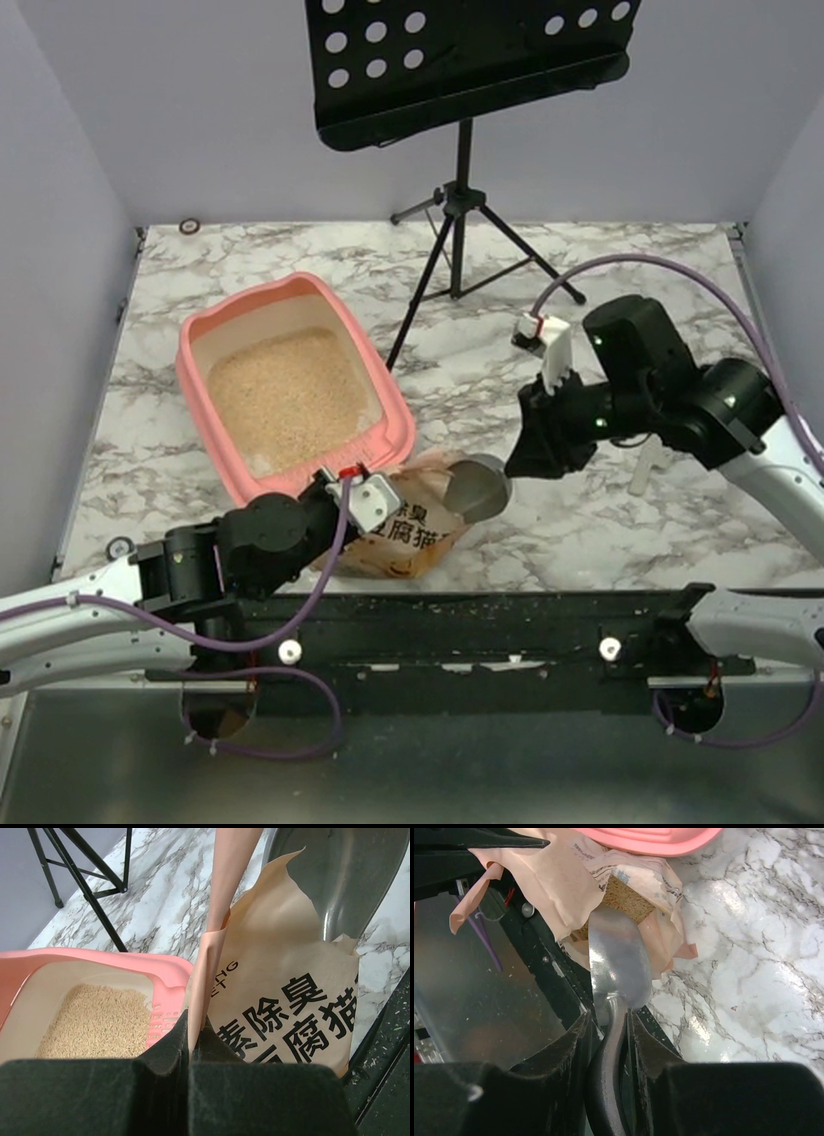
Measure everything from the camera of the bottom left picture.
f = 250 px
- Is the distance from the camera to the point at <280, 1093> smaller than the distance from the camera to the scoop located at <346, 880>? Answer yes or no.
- Yes
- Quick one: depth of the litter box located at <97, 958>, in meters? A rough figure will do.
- About 0.32 meters
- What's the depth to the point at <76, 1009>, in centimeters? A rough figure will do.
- About 47 centimeters
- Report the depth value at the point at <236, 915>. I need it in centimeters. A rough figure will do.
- About 13 centimeters
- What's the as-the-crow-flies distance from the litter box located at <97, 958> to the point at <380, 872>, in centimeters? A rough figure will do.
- About 30 centimeters
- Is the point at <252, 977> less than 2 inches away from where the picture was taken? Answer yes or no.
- No
